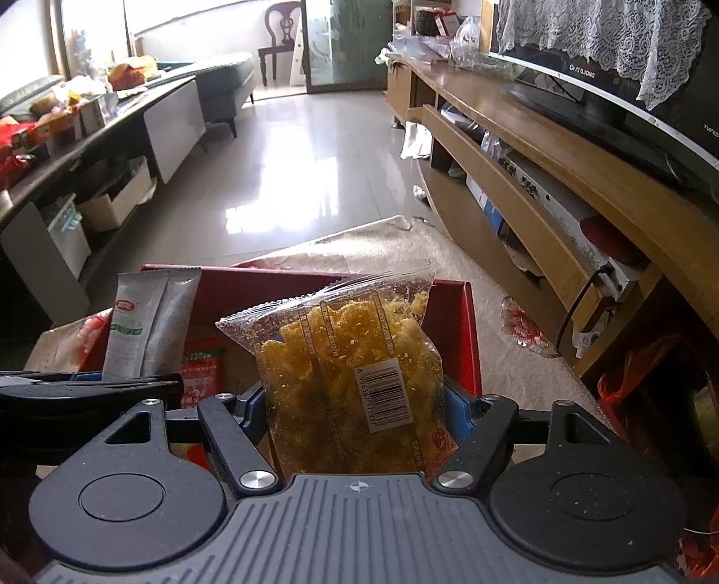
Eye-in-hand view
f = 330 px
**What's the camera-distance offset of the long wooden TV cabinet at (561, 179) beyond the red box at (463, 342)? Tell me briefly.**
0.087 m farther.

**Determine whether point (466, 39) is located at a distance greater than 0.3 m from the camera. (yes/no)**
yes

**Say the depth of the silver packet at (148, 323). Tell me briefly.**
0.178 m from the camera.

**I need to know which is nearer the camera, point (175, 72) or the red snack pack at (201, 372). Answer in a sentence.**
The red snack pack at (201, 372) is nearer.

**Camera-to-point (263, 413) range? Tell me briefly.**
About 0.108 m.

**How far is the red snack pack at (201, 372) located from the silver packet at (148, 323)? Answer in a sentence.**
It comes to 0.080 m.

